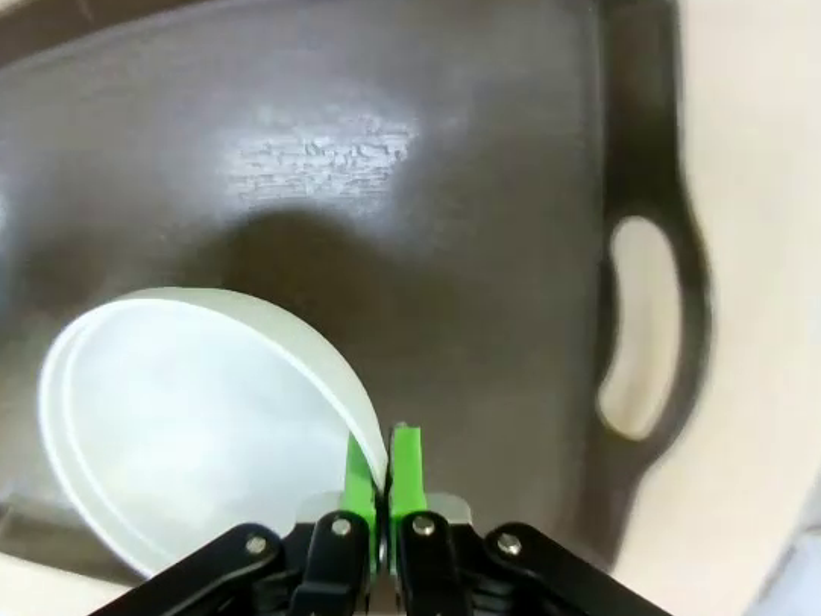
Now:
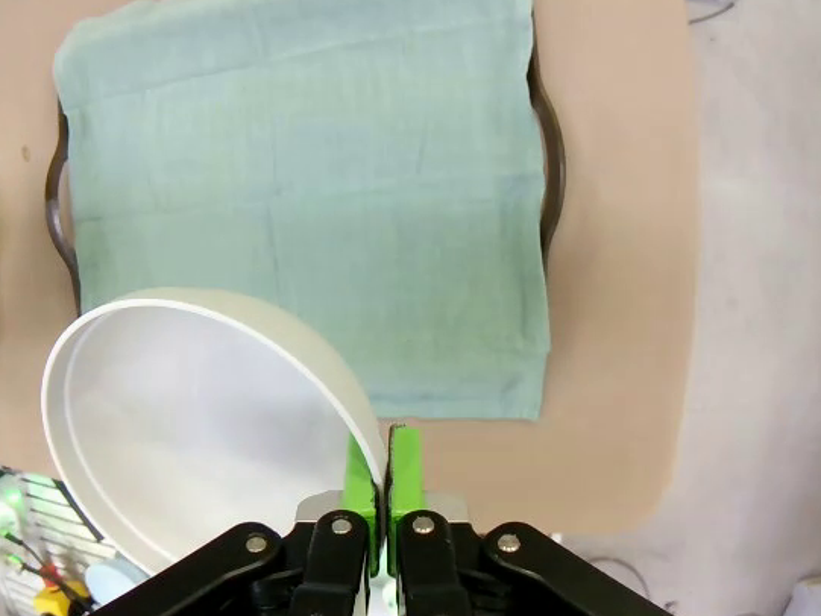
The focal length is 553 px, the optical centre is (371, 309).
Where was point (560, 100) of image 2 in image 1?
[695, 187]
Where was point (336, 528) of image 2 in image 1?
on the gripper
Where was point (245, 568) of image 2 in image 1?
on the gripper
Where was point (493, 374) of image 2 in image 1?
hidden
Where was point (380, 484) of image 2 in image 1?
on the gripper
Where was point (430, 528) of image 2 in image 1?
on the gripper
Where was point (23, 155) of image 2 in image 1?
out of view
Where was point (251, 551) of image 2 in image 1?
on the gripper
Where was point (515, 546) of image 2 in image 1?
on the gripper
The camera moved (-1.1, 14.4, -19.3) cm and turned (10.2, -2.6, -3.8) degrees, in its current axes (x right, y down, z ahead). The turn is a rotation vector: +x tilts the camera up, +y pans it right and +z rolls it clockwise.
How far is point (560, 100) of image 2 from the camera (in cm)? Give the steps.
In image 1: (695, 187)
Lens distortion: too large to triangulate
Estimated depth ≈ 36.2 cm
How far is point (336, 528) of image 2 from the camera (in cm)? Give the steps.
In image 1: it moves with the camera, so can't triangulate
Estimated depth ≈ 10.4 cm
